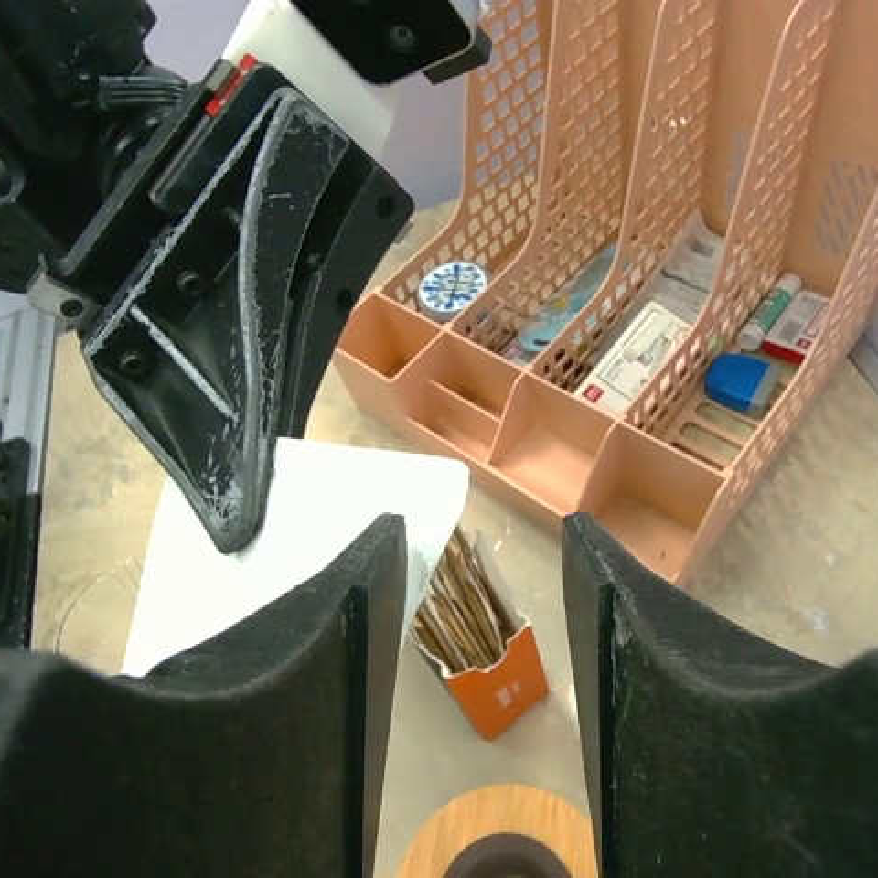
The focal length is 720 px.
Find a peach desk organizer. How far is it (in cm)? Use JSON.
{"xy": [776, 117], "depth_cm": 45.4}
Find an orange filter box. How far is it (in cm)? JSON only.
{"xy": [500, 694], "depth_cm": 40.9}
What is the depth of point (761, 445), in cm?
49.4
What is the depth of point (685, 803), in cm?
6.3
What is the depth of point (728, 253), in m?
0.499
